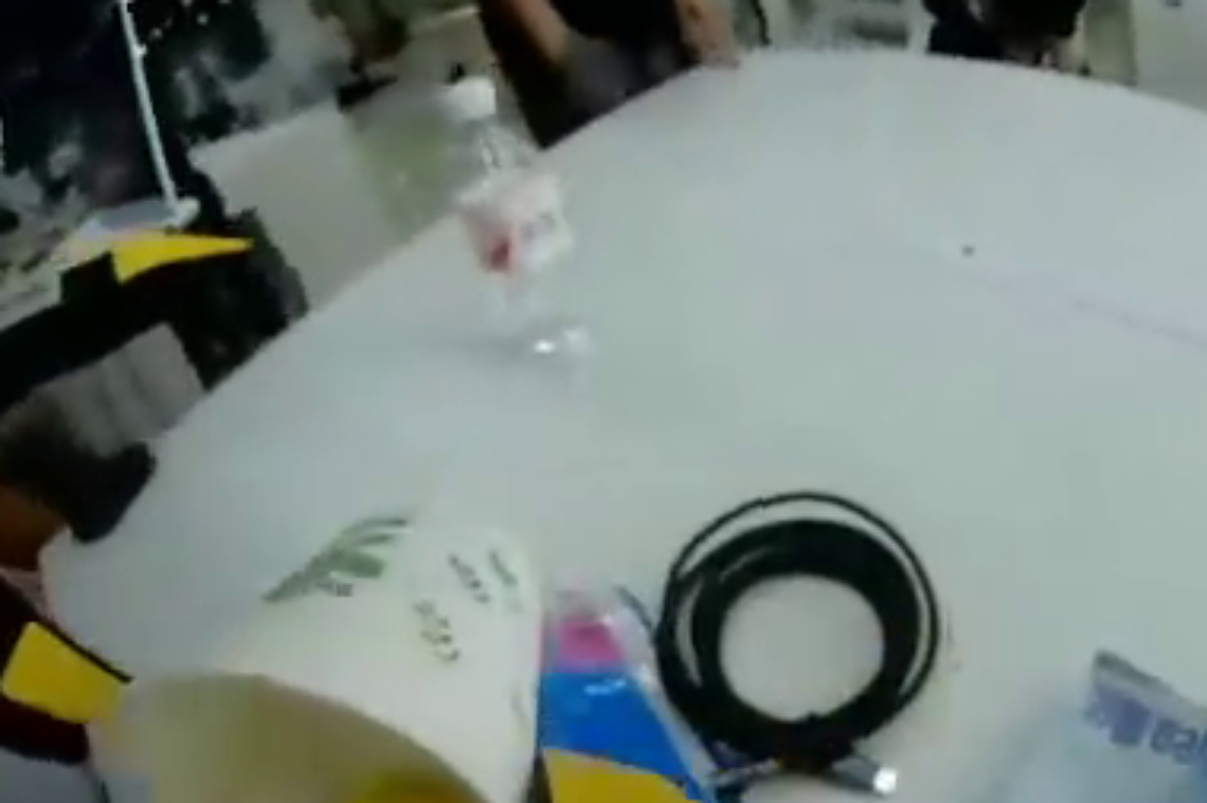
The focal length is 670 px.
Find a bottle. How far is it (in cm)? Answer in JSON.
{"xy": [512, 201], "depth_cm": 36.3}
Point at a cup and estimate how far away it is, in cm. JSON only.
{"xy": [376, 674], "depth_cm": 8.5}
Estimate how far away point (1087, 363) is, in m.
0.265
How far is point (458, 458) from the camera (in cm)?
37.9
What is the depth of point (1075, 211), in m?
0.357
